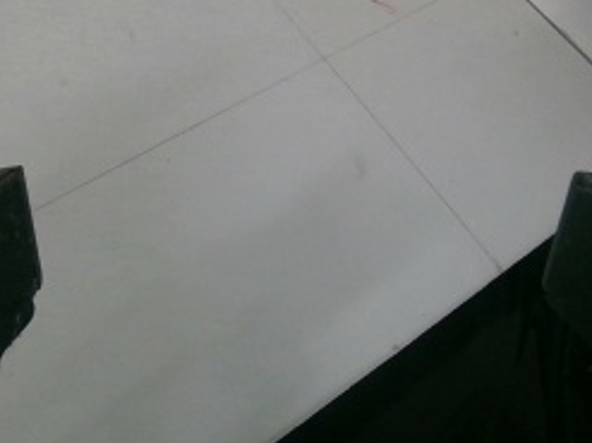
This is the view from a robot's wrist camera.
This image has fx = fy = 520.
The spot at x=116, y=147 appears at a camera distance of 18.4 cm.
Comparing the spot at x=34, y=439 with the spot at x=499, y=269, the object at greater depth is the spot at x=499, y=269.
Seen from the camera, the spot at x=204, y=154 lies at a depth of 18.9 cm.
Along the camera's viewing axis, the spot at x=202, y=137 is 19.1 cm out.
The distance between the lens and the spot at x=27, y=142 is 17.9 cm.
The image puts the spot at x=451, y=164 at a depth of 20.5 cm.
